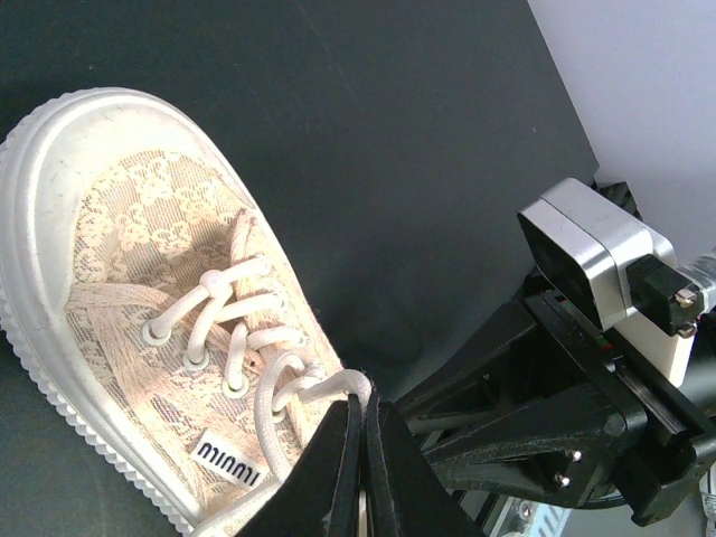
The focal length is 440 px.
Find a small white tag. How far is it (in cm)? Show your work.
Position in the image: (215, 452)
Endpoints: (198, 443), (260, 481)
Size in the image = sqrt((260 - 198)**2 + (481 - 443)**2) = 73 px
True size ~ 2.4 cm
Distance = focal length * true size / size in the image = 440 * 2.4 / 73 = 14.5 cm
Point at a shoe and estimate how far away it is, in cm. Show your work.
Position in the image: (158, 318)
Endpoints: (39, 388), (268, 228)
Size in the image = sqrt((268 - 39)**2 + (388 - 228)**2) = 279 px
True size ~ 9.9 cm
Distance = focal length * true size / size in the image = 440 * 9.9 / 279 = 15.6 cm
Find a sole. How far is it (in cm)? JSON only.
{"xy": [18, 340], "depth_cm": 14.6}
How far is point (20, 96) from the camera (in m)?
0.173
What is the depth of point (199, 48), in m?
0.224
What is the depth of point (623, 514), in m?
0.407
